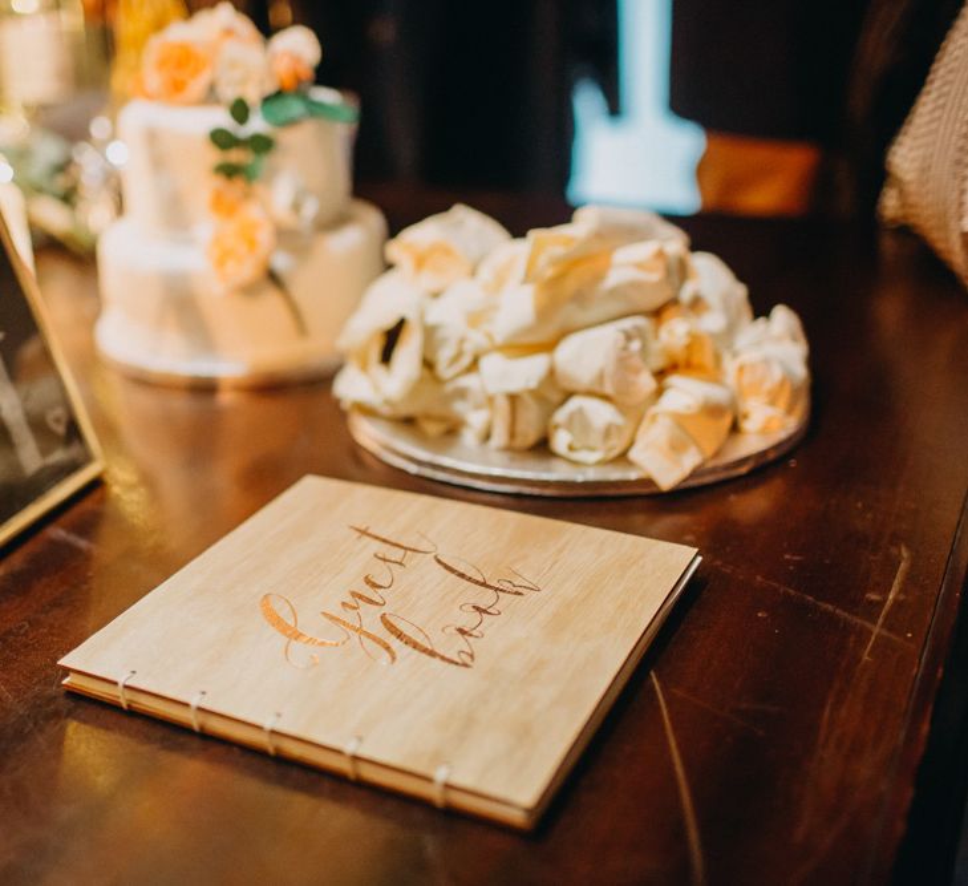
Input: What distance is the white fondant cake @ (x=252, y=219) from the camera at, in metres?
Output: 1.049
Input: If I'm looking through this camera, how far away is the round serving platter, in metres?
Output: 0.923
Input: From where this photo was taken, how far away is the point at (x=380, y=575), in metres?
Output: 0.821
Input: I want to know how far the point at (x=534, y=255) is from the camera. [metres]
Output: 0.926
